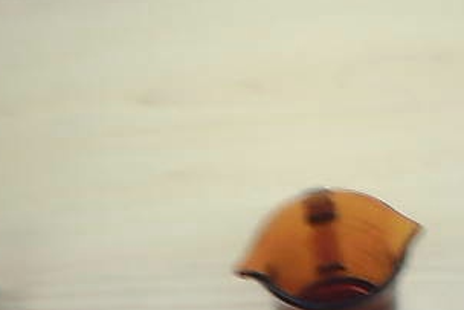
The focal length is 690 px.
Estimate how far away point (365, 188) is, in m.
0.367
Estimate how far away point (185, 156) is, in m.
0.405
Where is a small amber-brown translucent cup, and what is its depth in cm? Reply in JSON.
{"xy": [330, 252], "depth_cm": 29.7}
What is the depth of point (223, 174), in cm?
38.9
